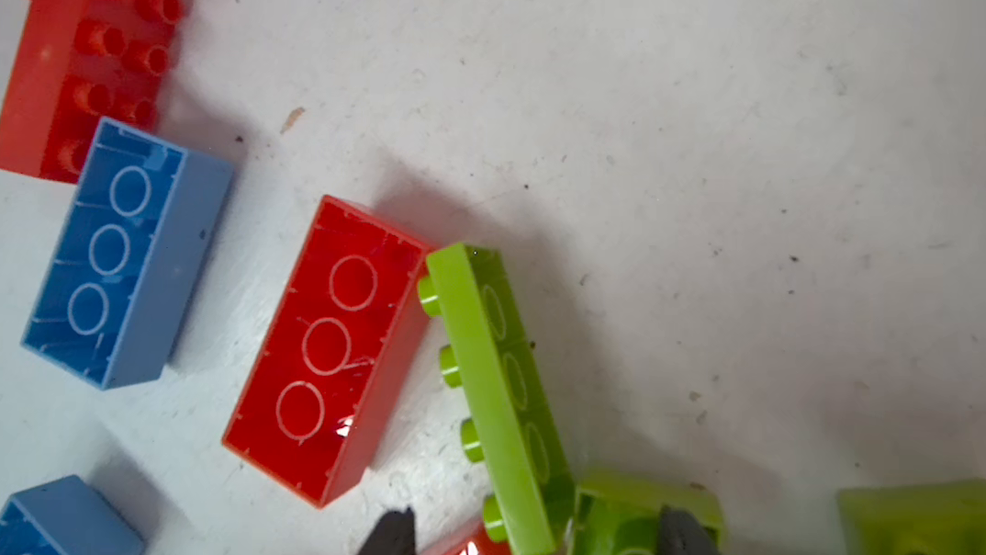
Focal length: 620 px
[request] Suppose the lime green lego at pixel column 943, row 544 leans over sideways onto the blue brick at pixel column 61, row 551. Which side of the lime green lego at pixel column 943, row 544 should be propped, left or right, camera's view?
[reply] left
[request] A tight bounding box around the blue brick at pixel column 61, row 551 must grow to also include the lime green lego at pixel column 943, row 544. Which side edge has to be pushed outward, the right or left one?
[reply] right
